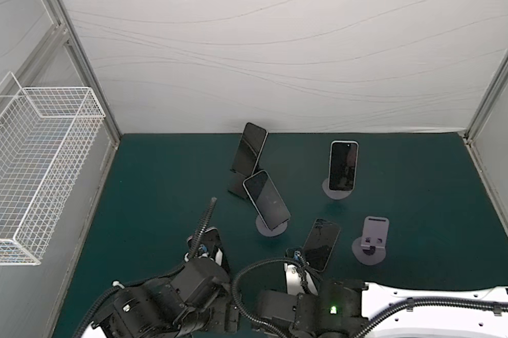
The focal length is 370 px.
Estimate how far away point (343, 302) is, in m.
0.489
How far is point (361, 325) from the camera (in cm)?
46.5
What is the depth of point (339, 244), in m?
0.989
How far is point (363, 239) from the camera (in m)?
0.921
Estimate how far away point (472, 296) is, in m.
0.453
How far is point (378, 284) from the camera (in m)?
0.497
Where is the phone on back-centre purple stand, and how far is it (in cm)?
(259, 187), 94.8 cm
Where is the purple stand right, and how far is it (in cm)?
(370, 248), 91.9 cm
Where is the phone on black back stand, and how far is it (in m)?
(249, 143), 1.387 m
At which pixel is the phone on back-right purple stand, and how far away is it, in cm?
(342, 175), 103.7 cm
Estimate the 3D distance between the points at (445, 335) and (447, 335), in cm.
0.2
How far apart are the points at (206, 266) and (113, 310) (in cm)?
13.1
